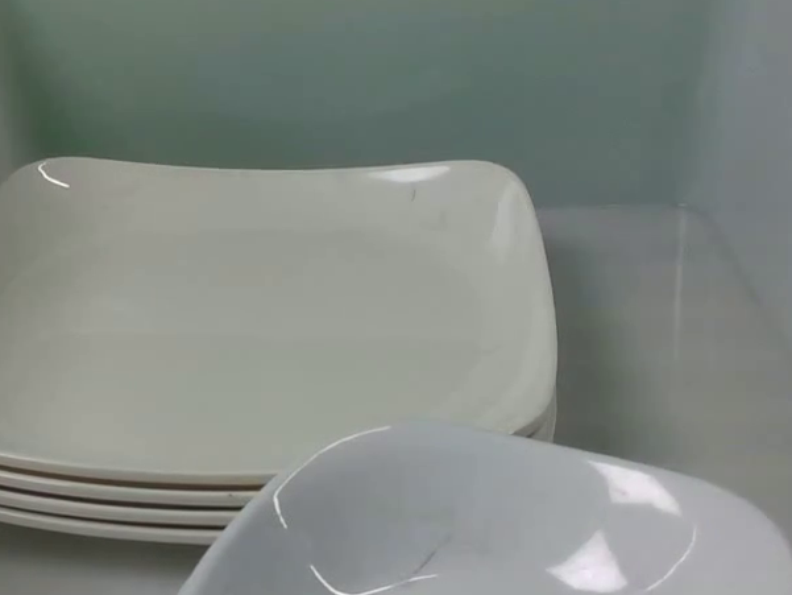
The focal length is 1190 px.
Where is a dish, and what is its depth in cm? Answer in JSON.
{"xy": [498, 528], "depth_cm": 29.3}
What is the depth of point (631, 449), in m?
0.414
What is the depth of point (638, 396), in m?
0.441
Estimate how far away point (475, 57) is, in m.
0.560
